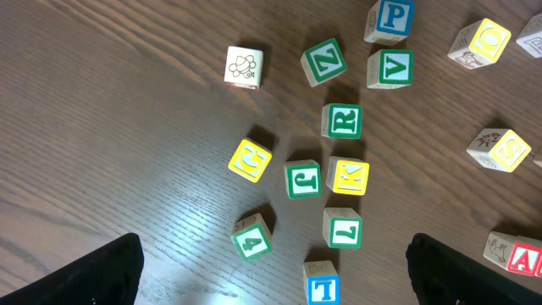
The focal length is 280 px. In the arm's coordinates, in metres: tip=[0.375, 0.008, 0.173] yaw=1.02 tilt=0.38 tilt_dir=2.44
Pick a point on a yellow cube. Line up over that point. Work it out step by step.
Yellow cube: pixel (251, 158)
Where the gripper would land: (262, 176)
Gap right in the picture ≈ -0.010 m
Gap up in the picture ≈ 0.017 m
Picture right, in the arm's axes = (cos(yaw), sin(yaw)) = (cos(1.02), sin(1.02)) = (0.523, 0.852)
Picture up, in the arm's axes = (-sin(yaw), cos(yaw)) = (-0.852, 0.523)
Move = gap right × picture right + gap up × picture up = -0.010 × (0.523, 0.852) + 0.017 × (-0.852, 0.523) = (-0.020, 0.000) m
New position = tip + move = (0.375, 0.008) + (-0.020, 0.000) = (0.355, 0.008) m
Length of the move = √((-0.020)² + 0.000²) = 0.02000 m
Lined up to begin with (within 0.02 m)? 0.02000 ≥ 0.02, so no
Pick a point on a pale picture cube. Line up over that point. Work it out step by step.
Pale picture cube: pixel (497, 148)
Where the gripper would land: (262, 176)
Gap right in the picture ≈ 0.215 m
Gap up in the picture ≈ 0.026 m
Picture right, in the arm's axes = (cos(yaw), sin(yaw)) = (cos(1.02), sin(1.02)) = (0.523, 0.852)
Picture up, in the arm's axes = (-sin(yaw), cos(yaw)) = (-0.852, 0.523)
Move = gap right × picture right + gap up × picture up = 0.215 × (0.523, 0.852) + 0.026 × (-0.852, 0.523) = (0.090, 0.197) m
New position = tip + move = (0.375, 0.008) + (0.090, 0.197) = (0.465, 0.205) m
Length of the move = √(0.090² + 0.197²) = 0.217 m
Lined up to begin with (within 0.02 m)? 0.217 ≥ 0.02, so no
